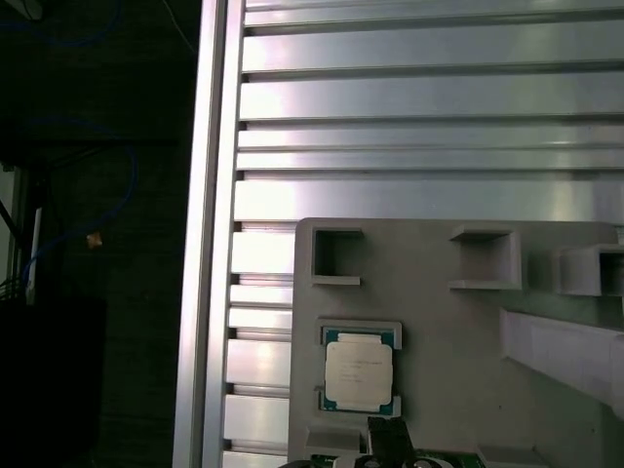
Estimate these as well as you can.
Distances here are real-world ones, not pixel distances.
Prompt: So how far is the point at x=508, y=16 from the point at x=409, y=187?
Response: 14.7cm.

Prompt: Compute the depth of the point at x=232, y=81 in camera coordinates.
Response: 29.7cm.

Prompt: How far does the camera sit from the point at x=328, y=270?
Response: 26.8cm.

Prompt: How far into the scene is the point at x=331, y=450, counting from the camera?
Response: 24.0cm.

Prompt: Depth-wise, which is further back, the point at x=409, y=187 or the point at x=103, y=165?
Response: The point at x=103, y=165.

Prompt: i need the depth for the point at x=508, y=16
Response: 28.0cm.

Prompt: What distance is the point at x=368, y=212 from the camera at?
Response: 27.8cm.

